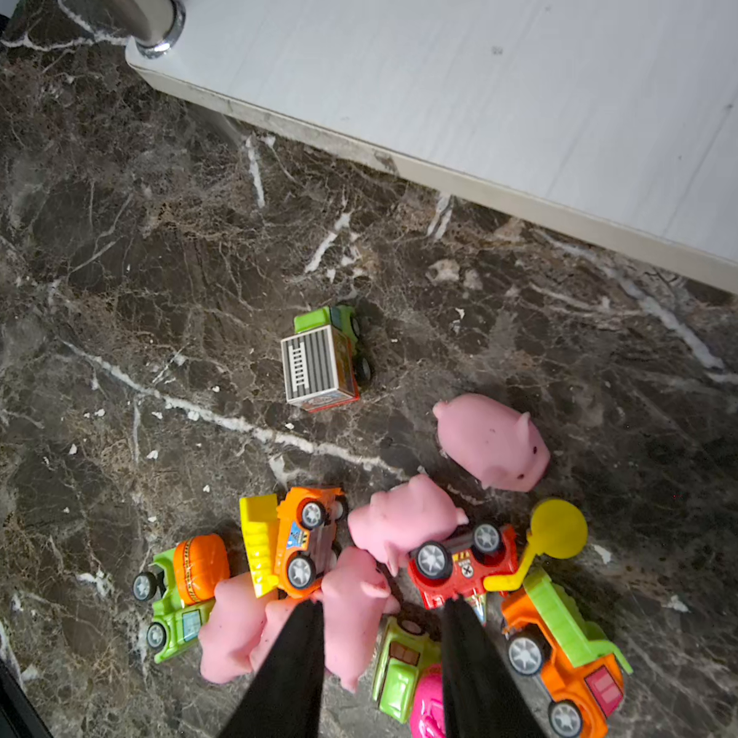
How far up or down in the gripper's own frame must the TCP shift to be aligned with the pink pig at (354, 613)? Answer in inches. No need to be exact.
3 inches down

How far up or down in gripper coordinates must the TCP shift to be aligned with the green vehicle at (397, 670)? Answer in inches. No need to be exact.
3 inches down

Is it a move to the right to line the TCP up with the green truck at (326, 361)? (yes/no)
No

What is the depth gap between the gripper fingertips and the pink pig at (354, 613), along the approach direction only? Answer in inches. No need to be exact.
Approximately 2 inches

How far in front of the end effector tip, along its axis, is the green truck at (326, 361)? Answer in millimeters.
Approximately 104 millimeters

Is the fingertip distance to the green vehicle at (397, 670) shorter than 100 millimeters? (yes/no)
Yes

